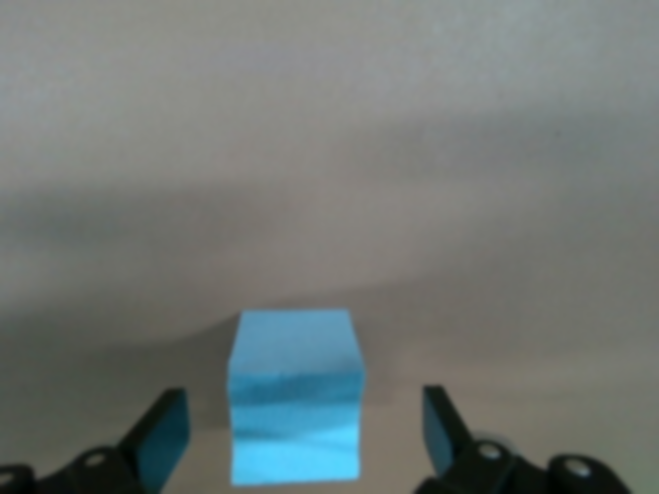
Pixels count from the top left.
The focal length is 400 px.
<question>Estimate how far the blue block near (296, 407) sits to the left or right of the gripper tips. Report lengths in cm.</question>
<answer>0.4 to the left</answer>
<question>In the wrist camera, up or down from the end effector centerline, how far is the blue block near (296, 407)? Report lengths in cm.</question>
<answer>0.8 down</answer>
